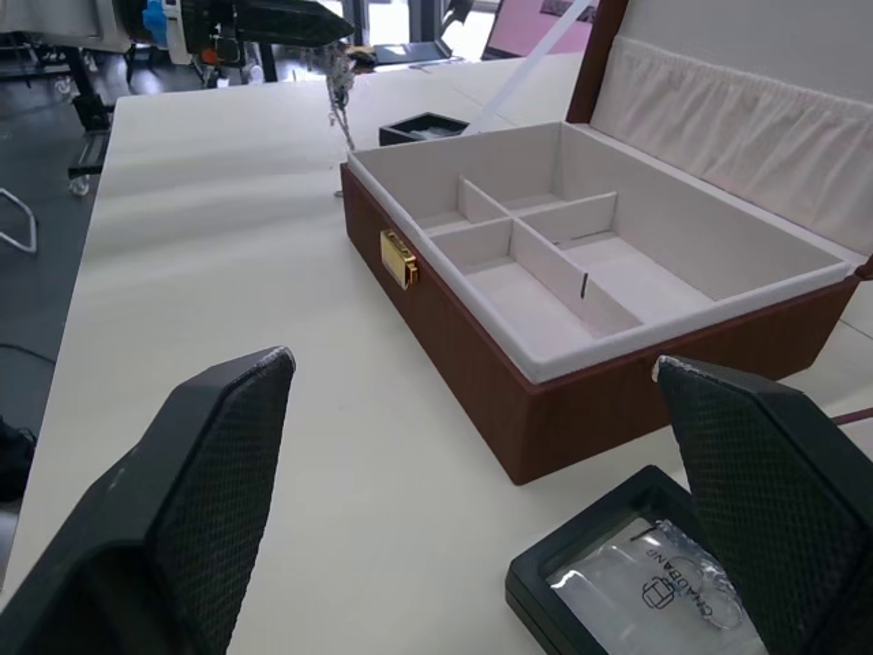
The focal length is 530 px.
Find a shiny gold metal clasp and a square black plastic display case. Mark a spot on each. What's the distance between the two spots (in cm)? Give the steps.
Shiny gold metal clasp: pixel (398, 258), depth ~ 25.0 cm
Square black plastic display case: pixel (411, 130), depth ~ 50.8 cm
Gap in the image plane ~ 15.6 cm
Depth gap = 50.8 - 25.0 = 25.8 cm
Distance = sqrt(gap in the image plane**2 + depth gap**2) = sqrt(15.6**2 + 25.8**2) = 30.1 cm
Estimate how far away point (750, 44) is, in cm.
27.8
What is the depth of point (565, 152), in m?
0.379
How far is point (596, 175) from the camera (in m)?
0.355
